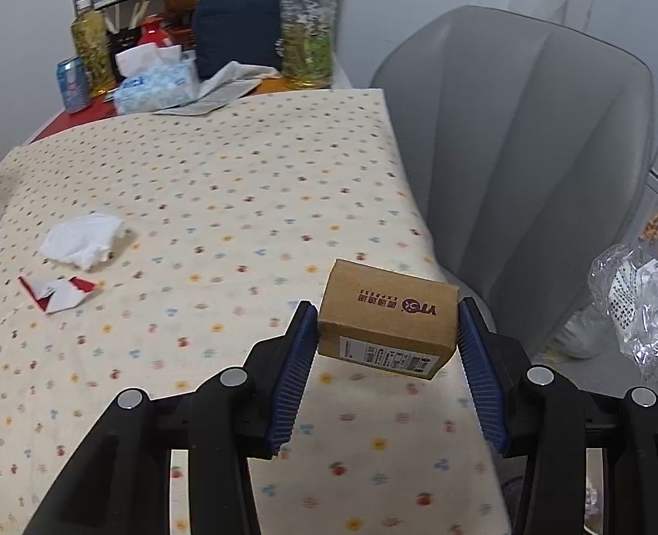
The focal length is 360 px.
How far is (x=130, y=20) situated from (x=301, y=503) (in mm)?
944

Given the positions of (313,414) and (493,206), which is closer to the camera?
(313,414)

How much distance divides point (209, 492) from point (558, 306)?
1.538ft

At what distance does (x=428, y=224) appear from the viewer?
650 millimetres

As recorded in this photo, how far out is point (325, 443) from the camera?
17.9 centimetres

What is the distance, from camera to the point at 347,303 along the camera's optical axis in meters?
0.117

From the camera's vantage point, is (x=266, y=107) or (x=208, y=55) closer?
(x=266, y=107)

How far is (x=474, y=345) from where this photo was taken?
9.5cm

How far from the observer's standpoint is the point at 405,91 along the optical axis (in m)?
0.541

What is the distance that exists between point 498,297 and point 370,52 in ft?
2.437

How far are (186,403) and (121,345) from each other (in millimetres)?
180

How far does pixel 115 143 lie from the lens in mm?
439

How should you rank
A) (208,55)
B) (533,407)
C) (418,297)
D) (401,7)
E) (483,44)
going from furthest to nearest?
1. (401,7)
2. (208,55)
3. (483,44)
4. (418,297)
5. (533,407)

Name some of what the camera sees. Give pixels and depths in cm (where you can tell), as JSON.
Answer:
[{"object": "small brown cardboard box", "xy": [388, 326], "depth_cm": 11.2}, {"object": "tall bottle", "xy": [308, 28], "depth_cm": 46.1}, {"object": "navy bag", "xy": [241, 16], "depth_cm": 50.5}, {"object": "crumpled white tissue", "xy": [84, 241], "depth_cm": 26.4}, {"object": "tissue box", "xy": [158, 87], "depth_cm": 47.2}, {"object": "torn red-and-white wrapper", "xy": [61, 294]}]

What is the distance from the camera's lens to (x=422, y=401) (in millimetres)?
192

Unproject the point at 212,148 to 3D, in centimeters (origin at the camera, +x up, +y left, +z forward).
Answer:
(13.5, 14.2, 40.0)

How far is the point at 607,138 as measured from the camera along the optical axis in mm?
319

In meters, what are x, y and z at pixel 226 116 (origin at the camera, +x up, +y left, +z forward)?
(0.204, 0.148, 0.461)
